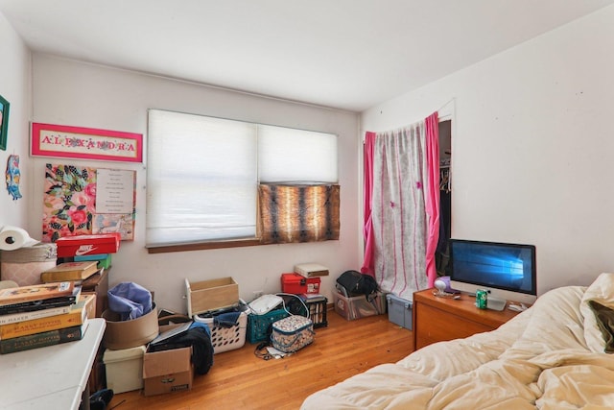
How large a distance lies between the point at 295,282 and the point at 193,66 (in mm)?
2247

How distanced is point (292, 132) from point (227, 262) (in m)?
1.59

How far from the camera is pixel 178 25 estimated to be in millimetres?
1858

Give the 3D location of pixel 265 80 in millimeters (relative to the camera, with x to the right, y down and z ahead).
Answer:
(-391, -1168, 2670)

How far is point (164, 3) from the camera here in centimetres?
166

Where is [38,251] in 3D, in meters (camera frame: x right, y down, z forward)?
(-1.63, 0.28, 1.74)

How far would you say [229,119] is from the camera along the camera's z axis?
290 cm

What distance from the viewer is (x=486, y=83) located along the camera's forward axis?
2281 millimetres

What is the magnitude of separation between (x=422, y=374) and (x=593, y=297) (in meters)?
0.97

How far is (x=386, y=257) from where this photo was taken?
3213 mm

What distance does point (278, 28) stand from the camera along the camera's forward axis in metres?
1.89

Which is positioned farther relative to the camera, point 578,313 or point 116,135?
point 116,135

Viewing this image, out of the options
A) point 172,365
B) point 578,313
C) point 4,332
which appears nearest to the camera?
point 4,332

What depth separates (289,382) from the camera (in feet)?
6.70

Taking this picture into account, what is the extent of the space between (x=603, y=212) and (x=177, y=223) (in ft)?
10.4

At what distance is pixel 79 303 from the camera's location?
4.13ft

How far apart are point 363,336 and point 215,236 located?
174 centimetres

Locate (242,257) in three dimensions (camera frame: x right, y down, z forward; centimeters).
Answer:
(-67, 55, 296)

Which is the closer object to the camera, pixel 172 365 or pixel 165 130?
pixel 172 365

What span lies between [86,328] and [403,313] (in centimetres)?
261

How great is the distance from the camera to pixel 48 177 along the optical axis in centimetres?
223

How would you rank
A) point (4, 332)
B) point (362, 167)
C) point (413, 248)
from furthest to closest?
point (362, 167), point (413, 248), point (4, 332)

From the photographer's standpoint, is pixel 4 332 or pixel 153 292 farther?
pixel 153 292
